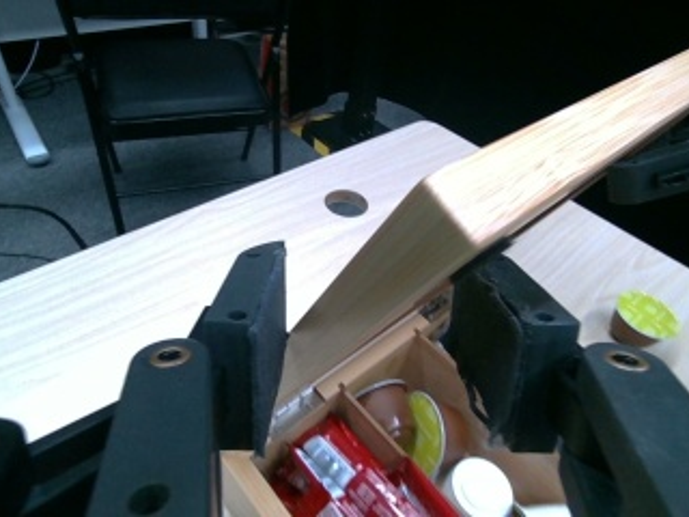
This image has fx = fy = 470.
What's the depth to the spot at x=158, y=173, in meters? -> 1.538 meters
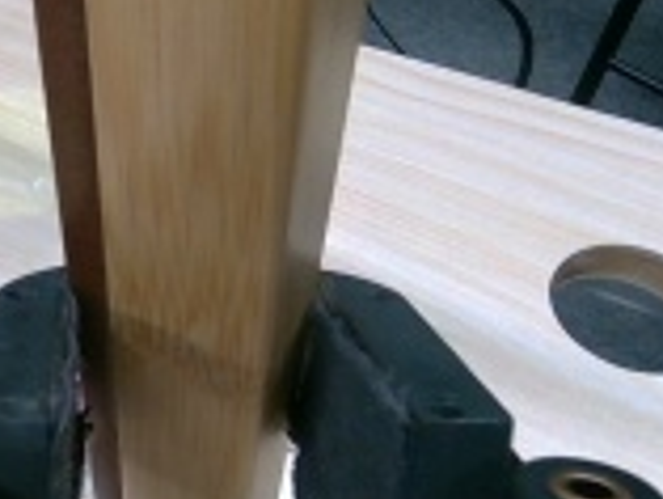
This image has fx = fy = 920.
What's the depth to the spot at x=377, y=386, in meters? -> 0.082 meters
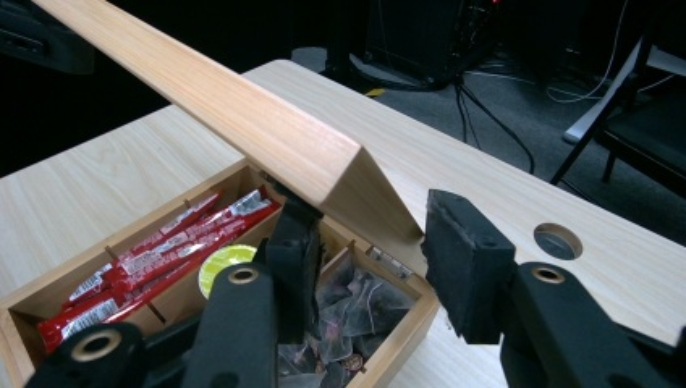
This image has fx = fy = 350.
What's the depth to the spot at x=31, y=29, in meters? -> 0.173 meters
